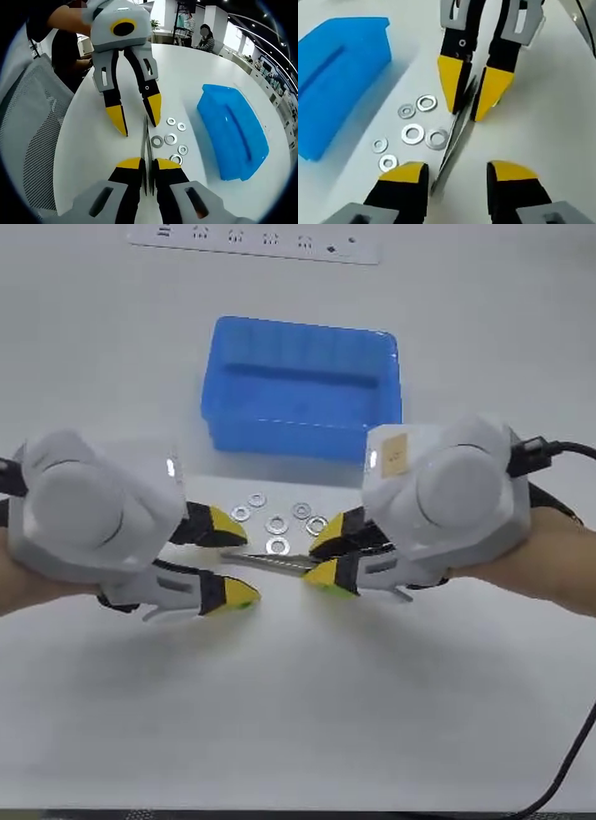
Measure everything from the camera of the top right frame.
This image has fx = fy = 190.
1. Could you estimate how far the point at (405, 161) is from the camera?
Somewhere near 0.137 metres.
2. What's the camera's distance to the point at (302, 48)?
0.179 metres or so.
3. Please verify whether the lens is less than 0.3 metres from the point at (333, 3).
no
4. Is the point at (583, 51) more distant from the camera than 0.084 metres?
yes
